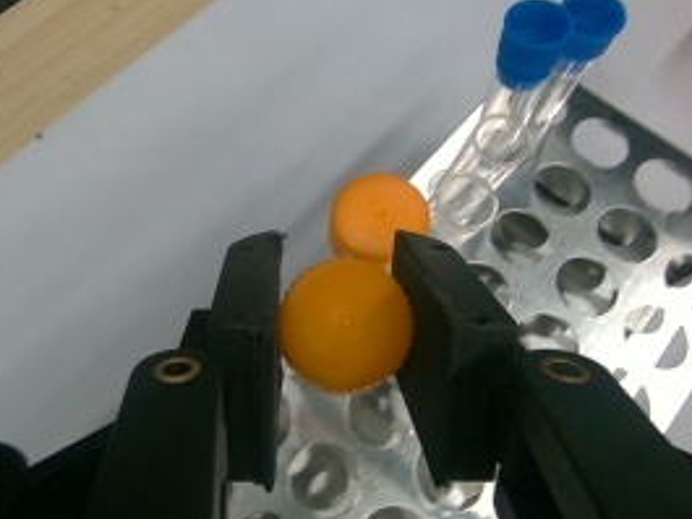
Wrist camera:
Along the viewing direction, how far away is the test tube near (346,324)? Measure in meters. 0.089 m
What's the z-distance of the metal rack near (643,225) from the camera? Measure in meters. 0.188 m
Estimate the camera's range to the spot at (131,460). Measure in meters. 0.055 m
Where along the depth axis is the spot at (207,202), counting from the camera? Measure in meters. 0.254 m
What depth does the camera see the spot at (573,168) at? Measure in meters. 0.192 m
Depth to the spot at (416,309), please. Measure in meters. 0.091 m
How far does the camera sit from the spot at (458,515)? Measure in meters. 0.153 m
